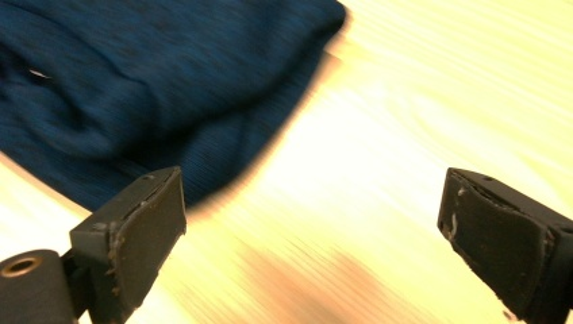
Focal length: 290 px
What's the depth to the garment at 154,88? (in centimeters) Its depth is about 15.6 centimeters.
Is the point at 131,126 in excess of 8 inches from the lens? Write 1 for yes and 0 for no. 0
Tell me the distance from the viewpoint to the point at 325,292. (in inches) 5.1 inches or so.
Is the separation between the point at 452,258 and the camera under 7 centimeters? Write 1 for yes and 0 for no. 0
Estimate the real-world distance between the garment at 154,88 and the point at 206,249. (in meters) Looks like 0.089 meters.
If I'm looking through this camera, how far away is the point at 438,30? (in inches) Roughly 8.1 inches from the viewpoint.
